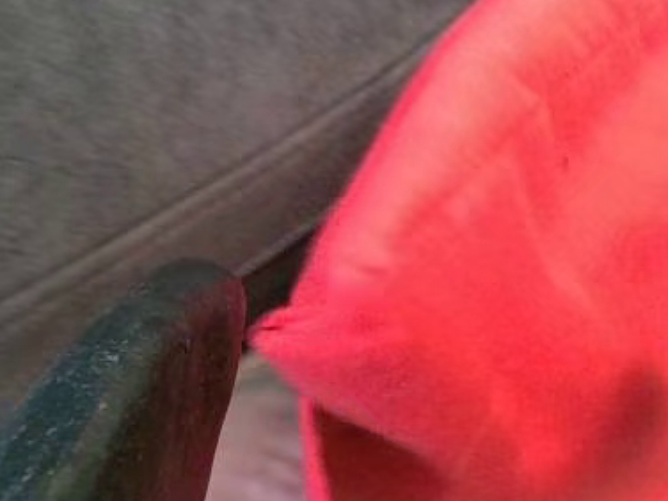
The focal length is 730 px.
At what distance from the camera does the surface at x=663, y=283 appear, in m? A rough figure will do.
Somewhere near 0.12 metres.

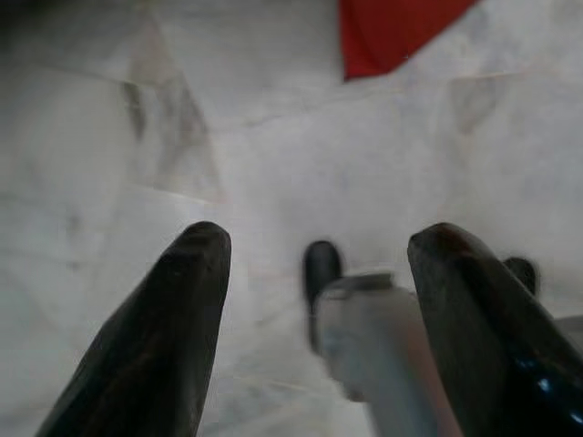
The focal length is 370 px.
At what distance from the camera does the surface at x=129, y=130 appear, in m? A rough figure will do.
Somewhere near 0.65 metres.

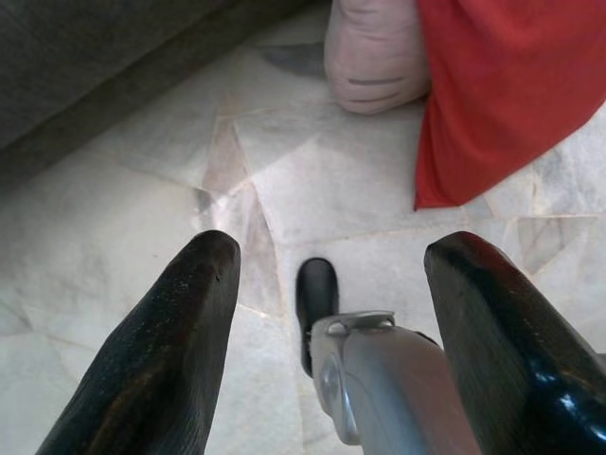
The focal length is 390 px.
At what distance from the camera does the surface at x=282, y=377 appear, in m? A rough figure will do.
Somewhere near 0.64 metres.

